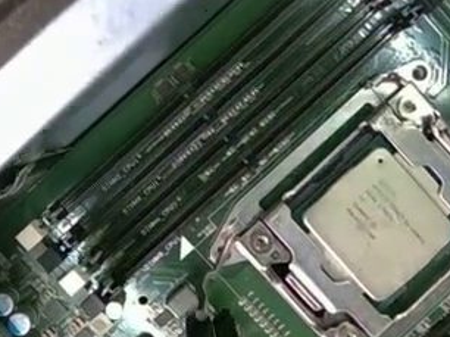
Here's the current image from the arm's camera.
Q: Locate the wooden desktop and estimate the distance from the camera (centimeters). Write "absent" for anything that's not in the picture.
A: absent
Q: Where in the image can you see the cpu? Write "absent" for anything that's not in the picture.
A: (390, 220)
